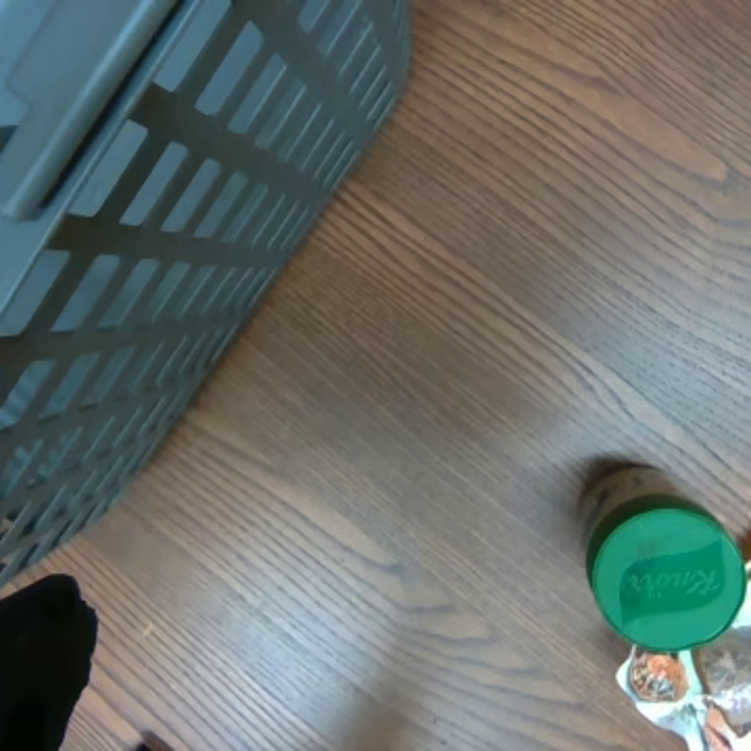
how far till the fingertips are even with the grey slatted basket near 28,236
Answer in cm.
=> Close to 6.9cm.
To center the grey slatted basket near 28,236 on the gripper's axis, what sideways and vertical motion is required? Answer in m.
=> It's 0.082m left and 0.037m up.
